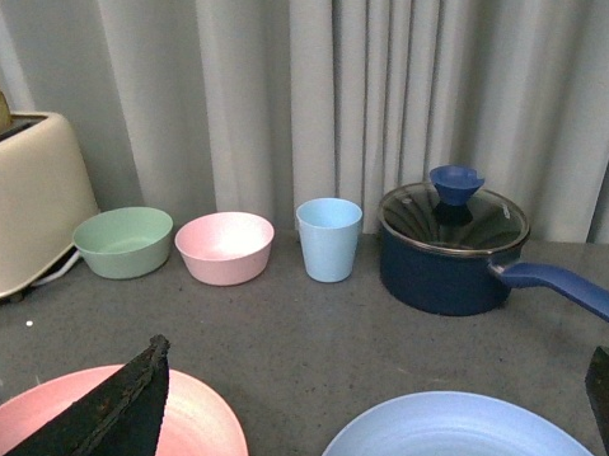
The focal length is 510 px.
After a vertical flip (top swapped with bottom), which half of the image would the part of the pink plate at (198, 446) be in, right or left?
left
Sorting detections by x descending, would the pink plate at (198, 446) come before or after an object sitting exactly at the image centre?
after
